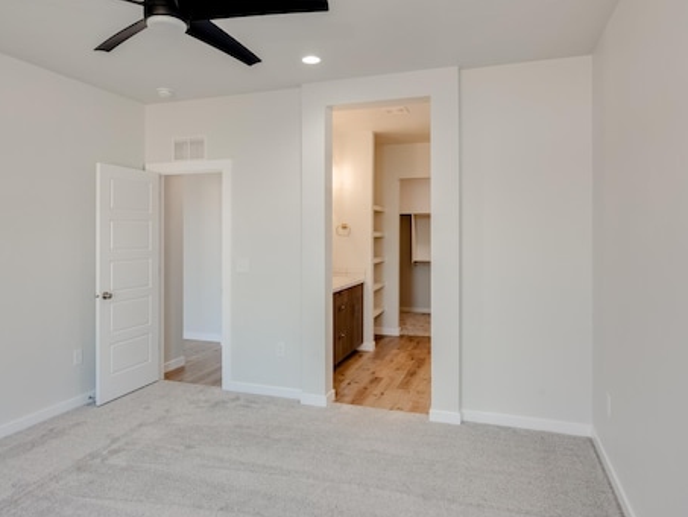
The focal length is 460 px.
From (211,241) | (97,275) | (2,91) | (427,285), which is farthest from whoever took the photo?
(427,285)

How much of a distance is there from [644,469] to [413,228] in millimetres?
6210

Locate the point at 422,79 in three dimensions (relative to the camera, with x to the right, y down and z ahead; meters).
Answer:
(0.60, -1.38, 3.53)

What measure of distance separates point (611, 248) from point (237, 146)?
3.06 m

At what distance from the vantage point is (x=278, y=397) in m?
4.12

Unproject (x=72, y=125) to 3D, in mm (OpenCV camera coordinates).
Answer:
(-2249, -1097, 3675)

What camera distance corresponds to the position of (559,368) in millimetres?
3459

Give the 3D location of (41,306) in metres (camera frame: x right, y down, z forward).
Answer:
(-2.36, 0.37, 3.53)

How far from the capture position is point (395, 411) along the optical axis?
383 cm

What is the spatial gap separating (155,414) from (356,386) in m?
1.79

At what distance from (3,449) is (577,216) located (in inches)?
168

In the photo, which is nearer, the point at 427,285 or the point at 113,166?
the point at 113,166

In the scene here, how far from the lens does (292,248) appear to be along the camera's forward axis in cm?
406

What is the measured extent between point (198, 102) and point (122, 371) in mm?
2545

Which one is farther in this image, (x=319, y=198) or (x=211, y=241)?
(x=211, y=241)

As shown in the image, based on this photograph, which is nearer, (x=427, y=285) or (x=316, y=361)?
(x=316, y=361)

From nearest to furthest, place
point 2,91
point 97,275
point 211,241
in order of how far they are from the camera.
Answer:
1. point 2,91
2. point 97,275
3. point 211,241

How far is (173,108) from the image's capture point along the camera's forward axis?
171 inches

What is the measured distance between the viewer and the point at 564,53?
128 inches

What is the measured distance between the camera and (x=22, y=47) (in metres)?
3.02

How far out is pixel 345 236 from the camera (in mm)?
6084

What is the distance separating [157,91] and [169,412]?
108 inches

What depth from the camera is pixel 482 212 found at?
356cm
